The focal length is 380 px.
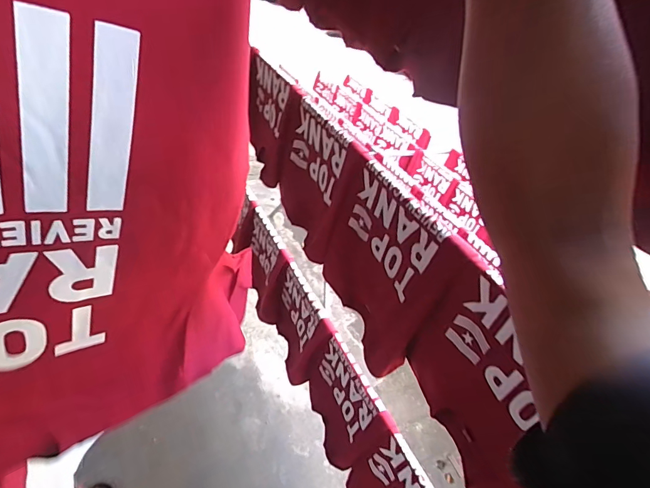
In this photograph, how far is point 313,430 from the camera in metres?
1.601

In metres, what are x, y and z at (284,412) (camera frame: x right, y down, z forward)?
(-0.177, 0.724, 1.630)

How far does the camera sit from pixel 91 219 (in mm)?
278

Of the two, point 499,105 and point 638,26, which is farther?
point 638,26

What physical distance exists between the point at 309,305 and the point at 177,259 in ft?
2.776

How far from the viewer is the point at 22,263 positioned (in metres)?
0.270

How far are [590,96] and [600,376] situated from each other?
0.478ft

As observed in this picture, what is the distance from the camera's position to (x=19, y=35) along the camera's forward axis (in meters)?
0.186

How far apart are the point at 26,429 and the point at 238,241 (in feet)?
4.220

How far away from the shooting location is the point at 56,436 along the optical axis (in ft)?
1.350

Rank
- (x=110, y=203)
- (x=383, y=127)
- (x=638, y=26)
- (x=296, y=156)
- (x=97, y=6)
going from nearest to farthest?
(x=97, y=6) → (x=110, y=203) → (x=638, y=26) → (x=296, y=156) → (x=383, y=127)

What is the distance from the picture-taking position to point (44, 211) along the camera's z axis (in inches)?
9.98

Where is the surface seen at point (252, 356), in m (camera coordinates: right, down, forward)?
(-0.344, 0.530, 1.772)

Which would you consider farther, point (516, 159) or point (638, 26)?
point (638, 26)

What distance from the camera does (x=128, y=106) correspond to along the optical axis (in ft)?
0.781

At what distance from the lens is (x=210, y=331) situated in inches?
19.43

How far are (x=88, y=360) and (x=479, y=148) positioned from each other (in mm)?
420

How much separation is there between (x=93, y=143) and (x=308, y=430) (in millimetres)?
1605

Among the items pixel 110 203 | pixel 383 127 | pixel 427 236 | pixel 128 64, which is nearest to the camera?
pixel 128 64

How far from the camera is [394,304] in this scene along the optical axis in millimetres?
757

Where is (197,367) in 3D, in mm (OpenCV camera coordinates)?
(-177, 171, 514)

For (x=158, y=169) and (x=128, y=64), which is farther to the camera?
(x=158, y=169)

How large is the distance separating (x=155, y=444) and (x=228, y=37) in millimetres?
1584
